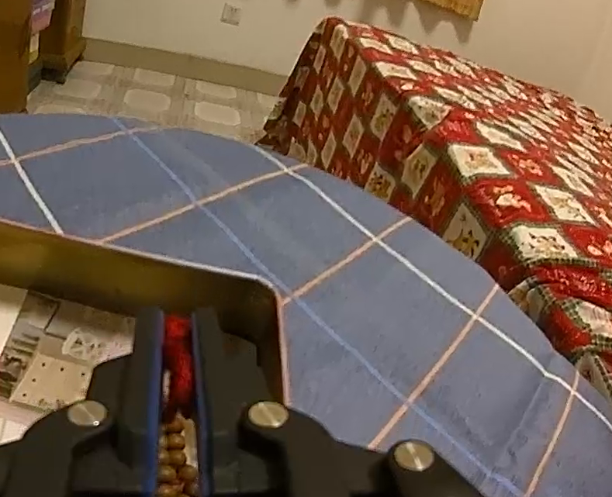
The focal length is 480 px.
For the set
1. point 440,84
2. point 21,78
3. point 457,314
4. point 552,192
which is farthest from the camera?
point 21,78

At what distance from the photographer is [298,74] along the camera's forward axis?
4.720ft

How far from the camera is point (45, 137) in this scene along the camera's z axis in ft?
0.96

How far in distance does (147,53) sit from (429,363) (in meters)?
2.17

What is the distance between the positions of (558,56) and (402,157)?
7.565ft

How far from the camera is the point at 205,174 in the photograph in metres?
0.33

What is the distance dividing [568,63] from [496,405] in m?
2.88

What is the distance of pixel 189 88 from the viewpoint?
6.744ft

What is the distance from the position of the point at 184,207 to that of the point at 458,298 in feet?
0.65

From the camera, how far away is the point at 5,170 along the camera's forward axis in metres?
0.26

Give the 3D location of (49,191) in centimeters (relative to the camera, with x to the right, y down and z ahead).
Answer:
(-15.7, -3.4, 26.1)

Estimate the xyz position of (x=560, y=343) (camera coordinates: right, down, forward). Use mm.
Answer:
(243, 90, 393)

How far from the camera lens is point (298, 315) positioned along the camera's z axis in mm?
266

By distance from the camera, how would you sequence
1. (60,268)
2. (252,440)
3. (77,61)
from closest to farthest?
1. (252,440)
2. (60,268)
3. (77,61)

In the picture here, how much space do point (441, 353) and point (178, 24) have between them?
214.3cm

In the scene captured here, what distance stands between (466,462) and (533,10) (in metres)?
2.69

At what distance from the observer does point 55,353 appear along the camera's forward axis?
7.35 inches

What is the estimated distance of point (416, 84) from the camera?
846 mm

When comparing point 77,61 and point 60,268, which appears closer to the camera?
point 60,268

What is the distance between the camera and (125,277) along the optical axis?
20.0 cm

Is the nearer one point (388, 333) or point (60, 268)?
point (60, 268)

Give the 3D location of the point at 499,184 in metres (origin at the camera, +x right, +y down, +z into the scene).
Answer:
(0.253, -0.074, 0.572)

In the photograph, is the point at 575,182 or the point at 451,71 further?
the point at 451,71
